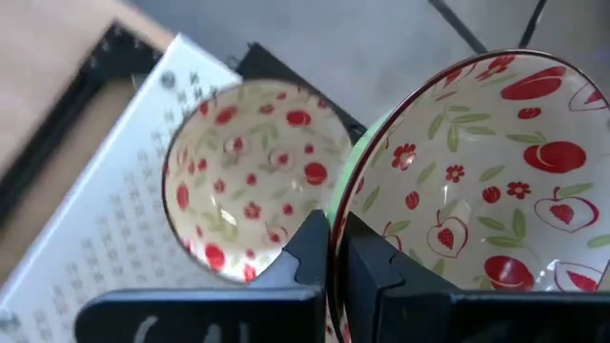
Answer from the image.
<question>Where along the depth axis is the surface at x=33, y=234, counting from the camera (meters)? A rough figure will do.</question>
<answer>It's about 0.29 meters away.</answer>
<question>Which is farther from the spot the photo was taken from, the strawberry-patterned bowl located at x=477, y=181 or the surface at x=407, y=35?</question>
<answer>It would be the surface at x=407, y=35.</answer>
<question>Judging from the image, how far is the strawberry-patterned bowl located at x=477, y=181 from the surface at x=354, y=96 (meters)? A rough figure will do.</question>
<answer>Close to 1.33 meters.</answer>
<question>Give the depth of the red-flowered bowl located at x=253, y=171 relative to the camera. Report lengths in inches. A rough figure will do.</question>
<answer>Depth: 8 inches.</answer>
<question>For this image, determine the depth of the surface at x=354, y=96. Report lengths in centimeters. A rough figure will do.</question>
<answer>Roughly 142 centimeters from the viewpoint.</answer>
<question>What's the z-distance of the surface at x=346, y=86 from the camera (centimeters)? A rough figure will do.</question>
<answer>It's about 140 centimeters away.</answer>
